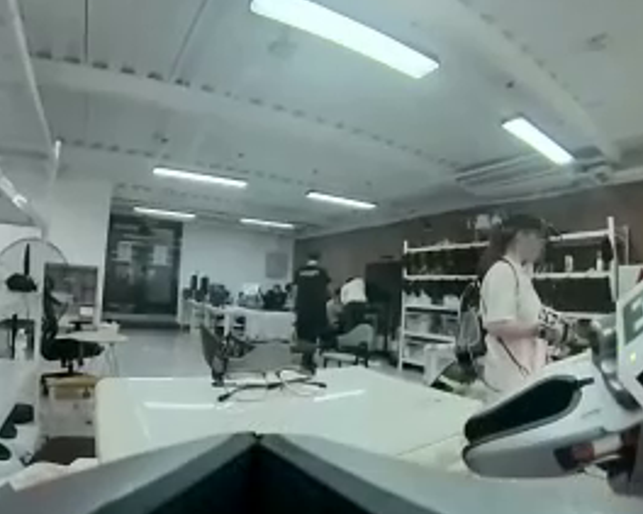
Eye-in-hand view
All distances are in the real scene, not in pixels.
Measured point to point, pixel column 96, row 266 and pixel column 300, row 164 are 3.2 m apart.
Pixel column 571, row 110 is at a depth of 2.9 m.
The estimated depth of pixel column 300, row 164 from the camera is 4.6 m.
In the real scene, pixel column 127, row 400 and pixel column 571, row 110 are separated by 3.8 m, point to point.
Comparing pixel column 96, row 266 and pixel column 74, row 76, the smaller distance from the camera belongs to pixel column 74, row 76.
